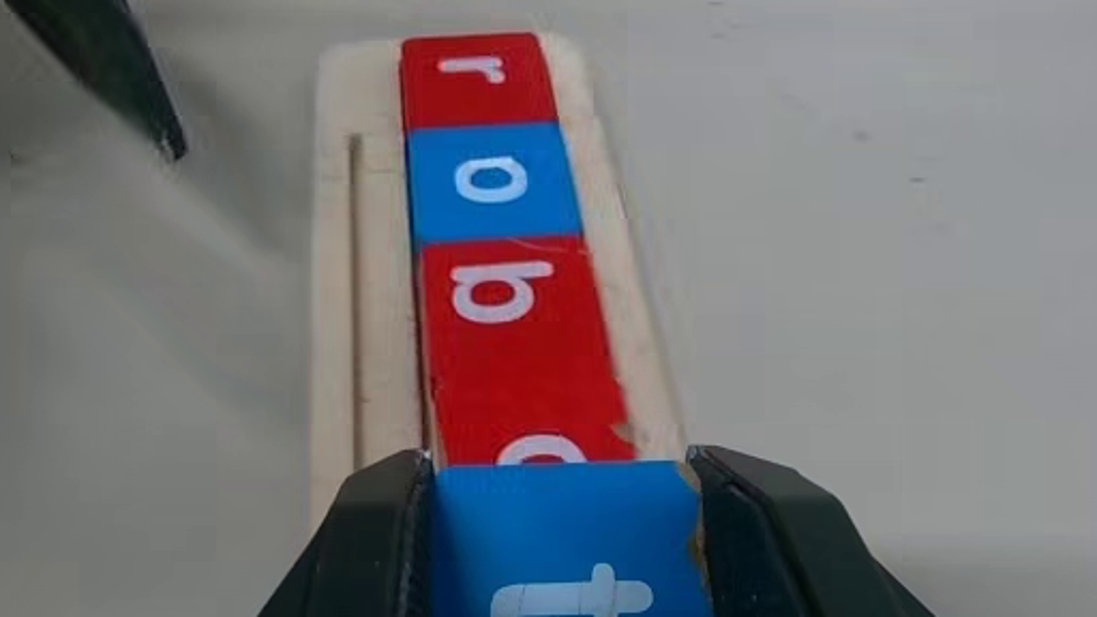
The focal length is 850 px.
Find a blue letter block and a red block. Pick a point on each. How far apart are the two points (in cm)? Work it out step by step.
Blue letter block: pixel (573, 615), depth ≈ 8.6 cm
Red block: pixel (487, 78), depth ≈ 17.5 cm
Difference in the image plane ≈ 8.8 cm
Depth difference = 17.5 - 8.6 = 8.9 cm
Straight-line distance = √(difference in the image plane² + depth difference²) = √(8.8² + 8.9²) = 12.5 cm
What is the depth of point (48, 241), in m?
0.162
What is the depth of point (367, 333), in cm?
14.5
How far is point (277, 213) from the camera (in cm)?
16.7
